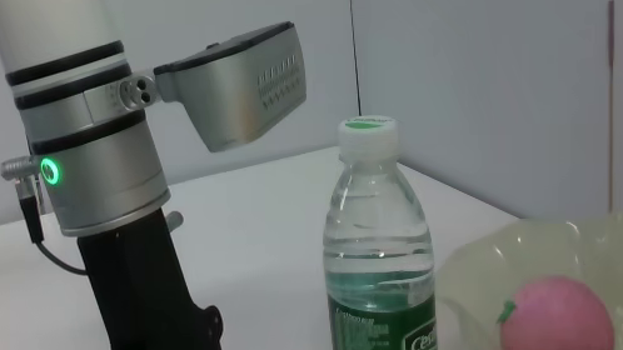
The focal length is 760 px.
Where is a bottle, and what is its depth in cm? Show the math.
Pixel: (382, 279)
Edge pixels: (323, 263), (433, 258)
Size in the image = √((433 - 323)² + (263 - 258)²) = 110 px
Actual size ≈ 5.9 cm
Depth = focal length × actual size / size in the image = 760 × 5.9 / 110 = 40.8 cm
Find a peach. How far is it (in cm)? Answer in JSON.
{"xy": [557, 330], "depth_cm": 43.3}
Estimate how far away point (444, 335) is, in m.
0.521
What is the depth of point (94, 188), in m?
0.340
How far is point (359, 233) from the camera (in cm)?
40.5
